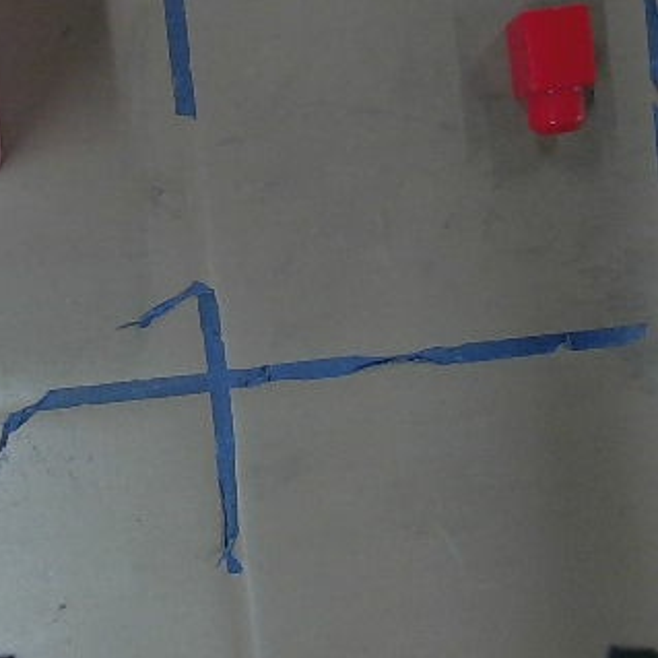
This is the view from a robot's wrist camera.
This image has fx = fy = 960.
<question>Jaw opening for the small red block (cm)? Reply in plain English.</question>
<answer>Side to side, the width of the small red block is about 3.7 cm.</answer>
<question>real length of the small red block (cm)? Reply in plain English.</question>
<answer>End to end, the small red block spans about 5.7 cm.</answer>
